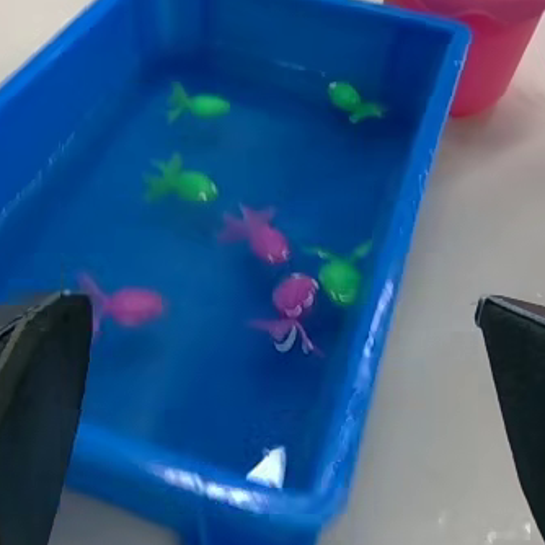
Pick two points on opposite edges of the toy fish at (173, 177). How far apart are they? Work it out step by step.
Physical size ≈ 3.4 cm
Edge pixels: (147, 176), (211, 179)
Apparent size = √((211 - 147)² + (179 - 176)²) = 64 px
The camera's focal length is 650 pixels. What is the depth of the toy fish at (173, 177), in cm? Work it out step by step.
Depth = focal length · physical size / apparent size = 650 · 3.4 / 64 = 34.5 cm
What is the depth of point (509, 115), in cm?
44.0
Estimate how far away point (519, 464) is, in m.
0.09
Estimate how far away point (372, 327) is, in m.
0.21
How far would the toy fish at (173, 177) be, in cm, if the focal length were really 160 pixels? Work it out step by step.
Depth = focal length · physical size / apparent size = 160 · 3.4 / 64 = 8.5 cm
